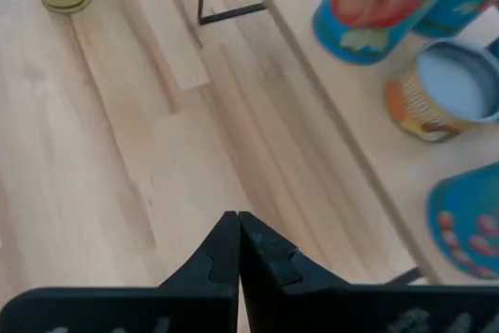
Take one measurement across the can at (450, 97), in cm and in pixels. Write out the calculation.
Actual span ≈ 6.2 cm
Opposite edges: (430, 44), (463, 131)
Apparent span = √((463 - 430)² + (131 - 44)²) = 93 px
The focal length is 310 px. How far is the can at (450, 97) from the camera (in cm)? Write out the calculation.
Distance from the camera = focal length · actual span / apparent span = 310 · 6.2 / 93 = 20.7 cm
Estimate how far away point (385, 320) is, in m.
0.037
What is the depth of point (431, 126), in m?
0.201
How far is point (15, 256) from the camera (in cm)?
29.6
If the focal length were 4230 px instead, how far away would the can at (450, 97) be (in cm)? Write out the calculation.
Distance from the camera = focal length · actual span / apparent span = 4230 · 6.2 / 93 = 282.0 cm
